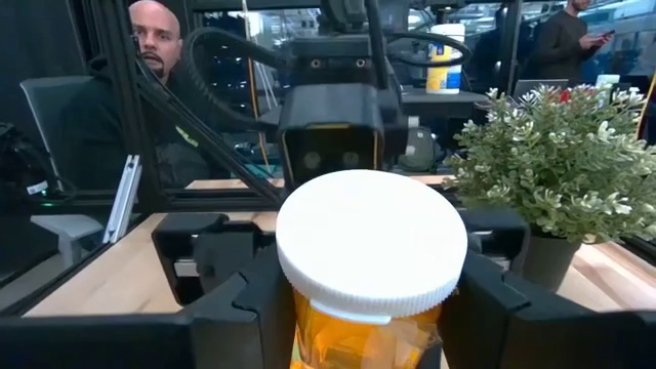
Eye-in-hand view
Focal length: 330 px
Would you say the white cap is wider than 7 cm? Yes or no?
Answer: no
